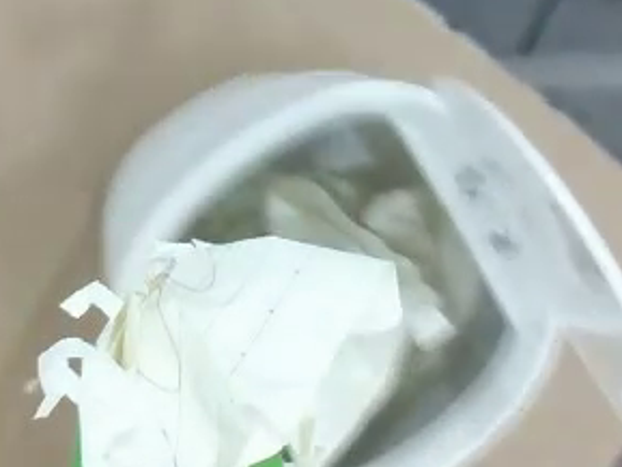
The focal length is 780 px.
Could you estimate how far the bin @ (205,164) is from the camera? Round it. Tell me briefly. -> The camera sees the bin @ (205,164) at a depth of 20 cm.
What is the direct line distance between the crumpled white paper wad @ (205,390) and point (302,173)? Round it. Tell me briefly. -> Point (302,173) lies at a distance from the crumpled white paper wad @ (205,390) of about 17 cm.
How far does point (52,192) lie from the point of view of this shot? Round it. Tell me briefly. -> The camera is separated from point (52,192) by 32 cm.
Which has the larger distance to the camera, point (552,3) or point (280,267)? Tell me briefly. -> Comparing point (280,267) and point (552,3), the more distant object is point (552,3).
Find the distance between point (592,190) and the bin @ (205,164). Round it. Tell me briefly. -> The bin @ (205,164) lies at a distance from point (592,190) of about 27 cm.
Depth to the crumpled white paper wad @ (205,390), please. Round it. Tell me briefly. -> The crumpled white paper wad @ (205,390) sits 13 cm from the camera.
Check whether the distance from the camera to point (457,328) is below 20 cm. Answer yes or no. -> No.
